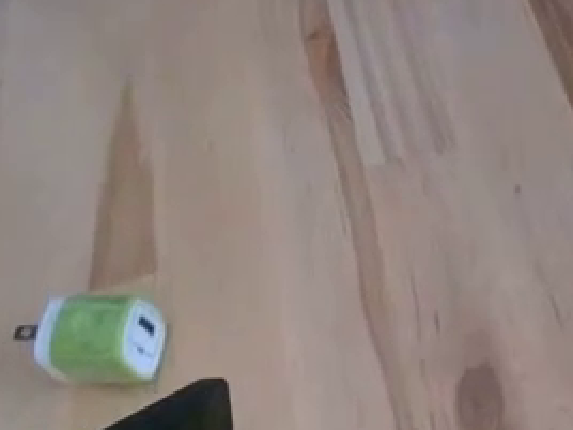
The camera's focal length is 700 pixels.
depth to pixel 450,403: 0.228 meters
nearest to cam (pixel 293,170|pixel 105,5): pixel 293,170
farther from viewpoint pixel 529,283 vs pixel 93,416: pixel 93,416
